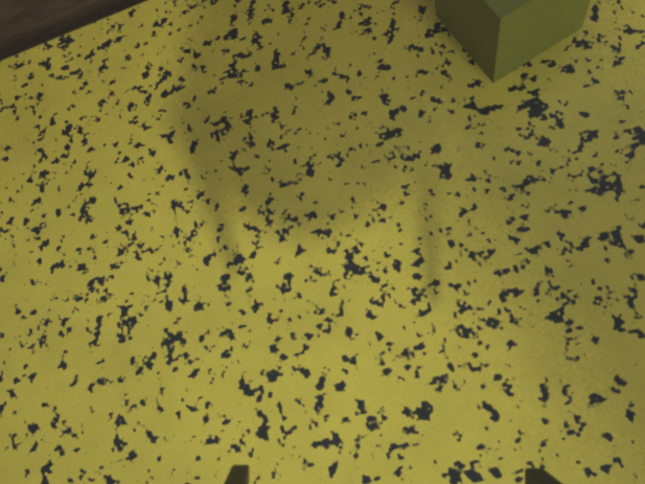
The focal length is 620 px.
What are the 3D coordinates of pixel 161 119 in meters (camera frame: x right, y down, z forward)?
(-0.083, -0.063, 0.315)

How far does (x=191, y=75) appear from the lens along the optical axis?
32.0 centimetres

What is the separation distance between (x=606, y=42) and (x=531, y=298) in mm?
123

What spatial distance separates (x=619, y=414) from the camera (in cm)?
23.6

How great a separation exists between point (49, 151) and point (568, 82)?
0.849 feet

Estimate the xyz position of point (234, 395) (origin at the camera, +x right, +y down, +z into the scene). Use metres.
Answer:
(-0.038, 0.066, 0.267)

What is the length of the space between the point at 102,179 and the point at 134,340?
0.086 meters

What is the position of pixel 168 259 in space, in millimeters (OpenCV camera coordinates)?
(-73, 8, 292)

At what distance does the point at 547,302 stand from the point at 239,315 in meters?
0.131

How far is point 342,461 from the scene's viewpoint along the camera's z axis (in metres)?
0.250

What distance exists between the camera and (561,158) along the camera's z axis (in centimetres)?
26.9

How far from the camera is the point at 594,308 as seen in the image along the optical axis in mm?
248

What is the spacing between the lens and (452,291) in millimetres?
261

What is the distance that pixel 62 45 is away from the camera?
0.343m

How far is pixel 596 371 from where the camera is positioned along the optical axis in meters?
0.242

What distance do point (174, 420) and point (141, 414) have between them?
1.6cm

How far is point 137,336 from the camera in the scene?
283mm
